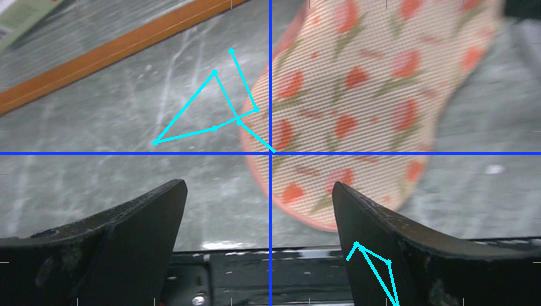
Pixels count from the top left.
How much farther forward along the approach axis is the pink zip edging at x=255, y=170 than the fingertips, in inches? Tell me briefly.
2.9 inches forward.

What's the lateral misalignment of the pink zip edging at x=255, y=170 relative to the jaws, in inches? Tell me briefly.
Roughly 0.3 inches left.

